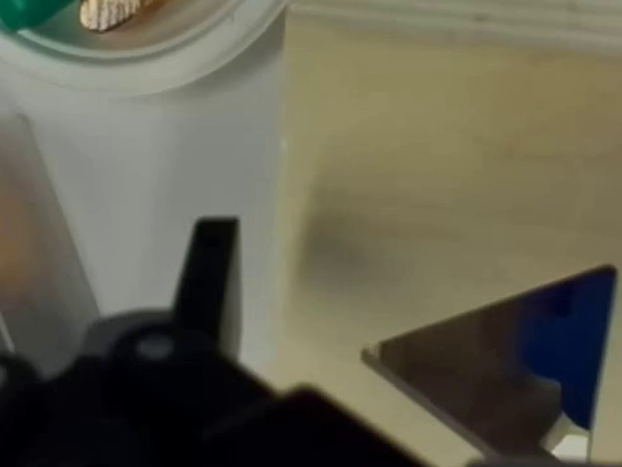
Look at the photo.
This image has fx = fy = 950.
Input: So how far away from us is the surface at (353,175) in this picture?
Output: ~6.4 inches.
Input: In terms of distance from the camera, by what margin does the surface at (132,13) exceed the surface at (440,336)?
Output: ~3.6 inches.
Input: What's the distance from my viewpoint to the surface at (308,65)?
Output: ~6.1 inches.
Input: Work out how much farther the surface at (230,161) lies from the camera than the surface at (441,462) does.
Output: ~5.3 inches.
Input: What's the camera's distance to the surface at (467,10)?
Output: ~5.7 inches.
